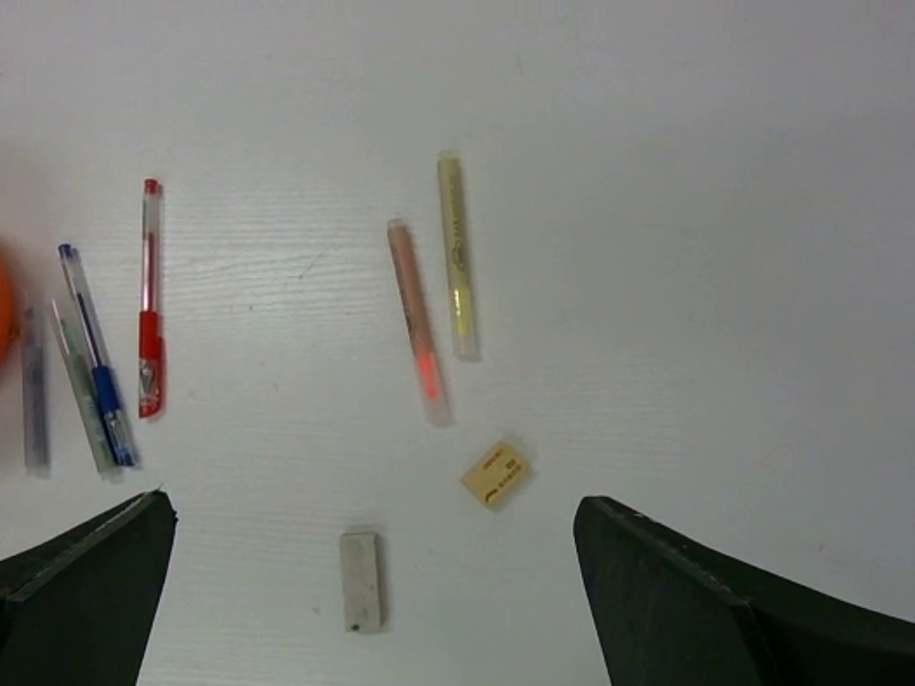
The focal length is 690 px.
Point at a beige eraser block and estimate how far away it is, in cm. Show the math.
Pixel: (504, 468)
Edges: (474, 495), (519, 451)
Span in the image = √((519 - 474)² + (495 - 451)²) = 63 px
Physical span ≈ 3.4 cm
Distance = focal length · physical span / span in the image = 690 · 3.4 / 63 = 37.2 cm
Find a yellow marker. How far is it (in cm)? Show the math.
Pixel: (454, 217)
Edges: (448, 151), (467, 360)
Span in the image = √((467 - 448)² + (360 - 151)²) = 210 px
Physical span ≈ 12.2 cm
Distance = focal length · physical span / span in the image = 690 · 12.2 / 210 = 40.1 cm
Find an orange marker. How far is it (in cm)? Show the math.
Pixel: (400, 238)
Edges: (395, 220), (440, 424)
Span in the image = √((440 - 395)² + (424 - 220)²) = 209 px
Physical span ≈ 12.0 cm
Distance = focal length · physical span / span in the image = 690 · 12.0 / 209 = 39.6 cm
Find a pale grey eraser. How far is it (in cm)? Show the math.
Pixel: (358, 546)
Edges: (357, 533), (364, 633)
Span in the image = √((364 - 357)² + (633 - 533)²) = 100 px
Physical span ≈ 5.5 cm
Distance = focal length · physical span / span in the image = 690 · 5.5 / 100 = 38.0 cm
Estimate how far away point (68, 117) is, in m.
0.440
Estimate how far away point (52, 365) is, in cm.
43.1
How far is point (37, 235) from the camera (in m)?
0.439
